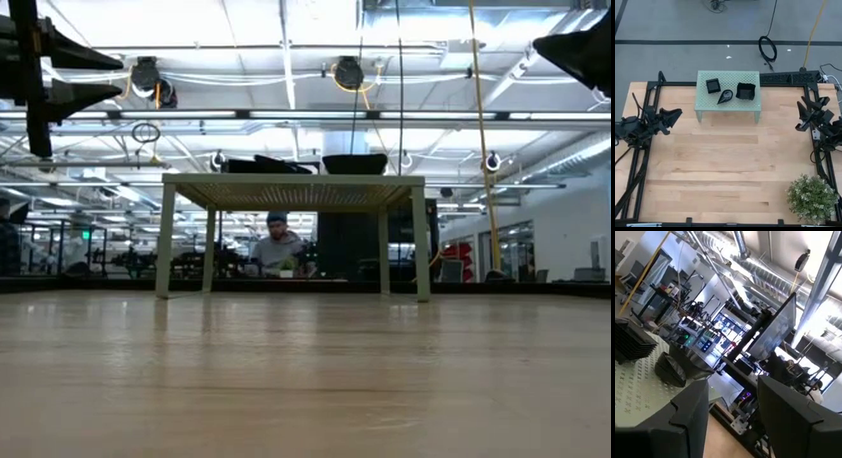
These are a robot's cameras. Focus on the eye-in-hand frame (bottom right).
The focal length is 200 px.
What's the approach distance from the fingertips to the mini shaped plates @ (625, 338)? In m, please. Digits only. -> 0.144
For the mini shaped plates @ (625, 338), what's the left/right correction for the gripper? In m, please. Digits only. Positive means right. -> -0.118
